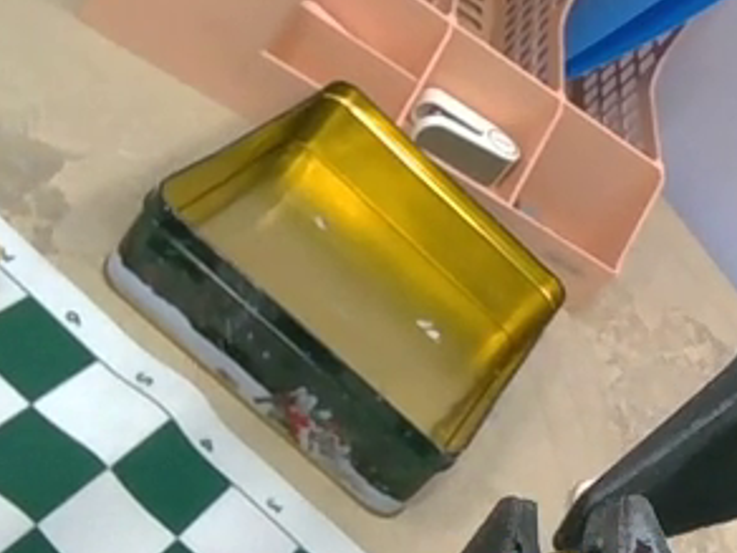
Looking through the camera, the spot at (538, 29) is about 0.76 meters away.
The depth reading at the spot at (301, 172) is 0.62 meters.
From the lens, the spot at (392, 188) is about 0.61 meters away.
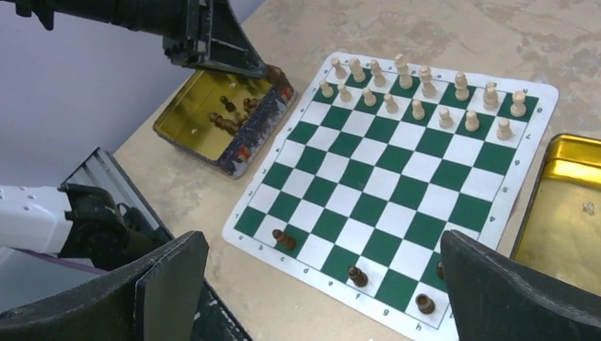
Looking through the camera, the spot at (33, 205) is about 0.43 meters away.
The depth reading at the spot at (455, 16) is 0.58 meters.
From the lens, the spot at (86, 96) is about 0.72 meters away.
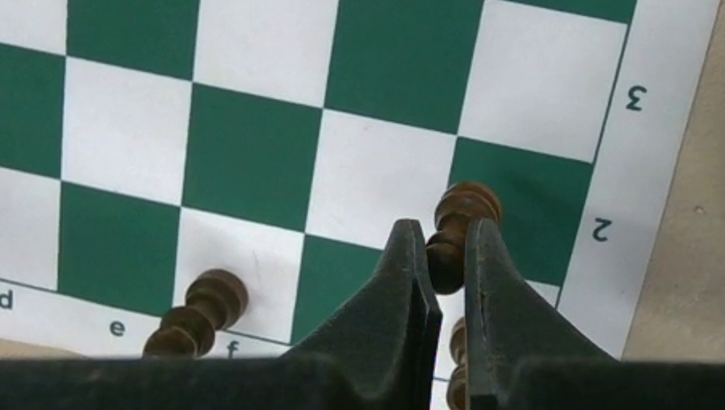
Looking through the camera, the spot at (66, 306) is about 0.23 meters away.
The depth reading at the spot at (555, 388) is 0.03 meters.
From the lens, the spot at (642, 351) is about 0.19 meters away.
